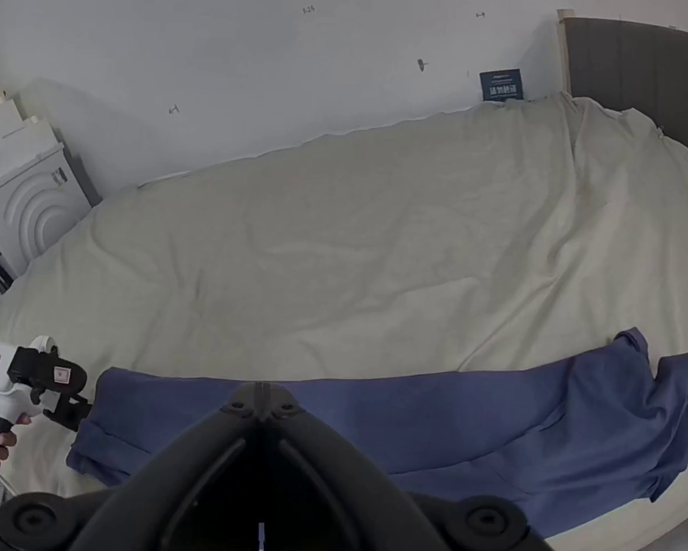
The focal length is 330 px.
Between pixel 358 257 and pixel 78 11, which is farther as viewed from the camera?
pixel 78 11

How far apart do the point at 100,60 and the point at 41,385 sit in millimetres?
1405

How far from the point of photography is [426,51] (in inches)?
38.41

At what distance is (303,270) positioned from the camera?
49.5cm

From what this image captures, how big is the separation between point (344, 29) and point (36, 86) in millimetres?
1503

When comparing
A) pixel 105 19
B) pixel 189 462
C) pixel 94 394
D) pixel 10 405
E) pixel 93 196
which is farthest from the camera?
pixel 93 196

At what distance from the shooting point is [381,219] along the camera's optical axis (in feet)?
1.835

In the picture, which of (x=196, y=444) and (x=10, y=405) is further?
(x=10, y=405)

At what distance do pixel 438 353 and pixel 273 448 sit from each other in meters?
0.296

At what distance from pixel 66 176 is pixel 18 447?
4.272 feet

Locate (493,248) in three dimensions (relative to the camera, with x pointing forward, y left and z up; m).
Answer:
(0.450, -0.217, 0.034)

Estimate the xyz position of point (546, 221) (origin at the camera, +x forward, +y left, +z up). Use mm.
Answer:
(453, -318, 72)

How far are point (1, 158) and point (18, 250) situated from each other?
402 mm

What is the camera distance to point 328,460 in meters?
0.069

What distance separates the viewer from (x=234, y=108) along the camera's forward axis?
1.095m

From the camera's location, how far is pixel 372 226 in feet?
1.801

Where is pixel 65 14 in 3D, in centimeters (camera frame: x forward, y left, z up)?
(72.6, 113.0, 113.4)

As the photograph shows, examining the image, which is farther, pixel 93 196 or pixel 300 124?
pixel 93 196

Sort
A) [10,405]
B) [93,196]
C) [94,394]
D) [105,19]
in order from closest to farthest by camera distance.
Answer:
1. [10,405]
2. [94,394]
3. [105,19]
4. [93,196]

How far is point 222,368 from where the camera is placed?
37.5 centimetres

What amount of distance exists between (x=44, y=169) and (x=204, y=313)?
124.5 centimetres

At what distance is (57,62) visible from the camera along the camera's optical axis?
857 mm

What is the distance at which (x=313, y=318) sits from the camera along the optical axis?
41.7 centimetres
